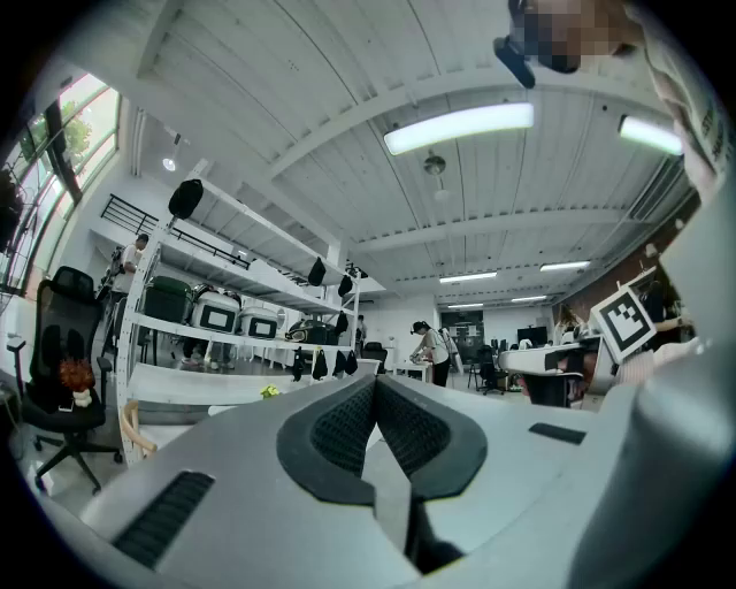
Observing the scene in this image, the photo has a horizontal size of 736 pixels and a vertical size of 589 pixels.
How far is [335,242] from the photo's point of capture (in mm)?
2723

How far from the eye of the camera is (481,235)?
263.4 cm

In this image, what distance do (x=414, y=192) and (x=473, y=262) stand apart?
2.384 m

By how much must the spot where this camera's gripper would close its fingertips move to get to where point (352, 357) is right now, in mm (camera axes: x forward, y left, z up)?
(1826, 221, -699)

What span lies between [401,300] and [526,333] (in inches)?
178.68

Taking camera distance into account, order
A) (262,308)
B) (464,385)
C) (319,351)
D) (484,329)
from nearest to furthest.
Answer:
(262,308) < (319,351) < (464,385) < (484,329)

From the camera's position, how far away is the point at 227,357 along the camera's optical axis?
2.861 m

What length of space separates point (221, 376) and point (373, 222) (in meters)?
2.739

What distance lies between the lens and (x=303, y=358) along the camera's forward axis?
130.5cm

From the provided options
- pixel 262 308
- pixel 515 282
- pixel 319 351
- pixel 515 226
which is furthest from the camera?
pixel 515 282

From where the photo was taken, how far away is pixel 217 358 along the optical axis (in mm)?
2680

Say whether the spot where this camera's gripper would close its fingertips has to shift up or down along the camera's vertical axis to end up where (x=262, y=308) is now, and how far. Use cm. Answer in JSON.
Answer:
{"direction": "down", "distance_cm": 7.8}

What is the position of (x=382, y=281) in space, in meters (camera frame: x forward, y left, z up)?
(4.398, -0.293, 0.286)

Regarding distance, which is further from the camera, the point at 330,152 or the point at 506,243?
the point at 506,243

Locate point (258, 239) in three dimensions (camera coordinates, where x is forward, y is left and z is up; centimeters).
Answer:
(136.7, 101.3, 47.4)

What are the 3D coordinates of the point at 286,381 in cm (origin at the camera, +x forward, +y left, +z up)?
(152.9, 84.0, -89.2)

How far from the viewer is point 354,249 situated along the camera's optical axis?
10.498 ft

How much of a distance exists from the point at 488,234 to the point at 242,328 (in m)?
3.550

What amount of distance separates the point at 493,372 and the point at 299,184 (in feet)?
16.869

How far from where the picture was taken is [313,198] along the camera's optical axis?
218.3cm

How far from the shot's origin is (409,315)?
209.67 inches

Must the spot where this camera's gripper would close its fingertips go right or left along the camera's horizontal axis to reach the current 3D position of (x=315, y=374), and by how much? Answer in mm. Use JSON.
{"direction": "left", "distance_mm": 494}

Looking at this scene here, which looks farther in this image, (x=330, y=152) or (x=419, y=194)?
(x=419, y=194)

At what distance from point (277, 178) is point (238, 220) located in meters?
1.016

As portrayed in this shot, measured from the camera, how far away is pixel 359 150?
1.513 metres

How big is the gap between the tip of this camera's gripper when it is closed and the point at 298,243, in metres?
1.541

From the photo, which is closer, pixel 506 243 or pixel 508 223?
pixel 508 223
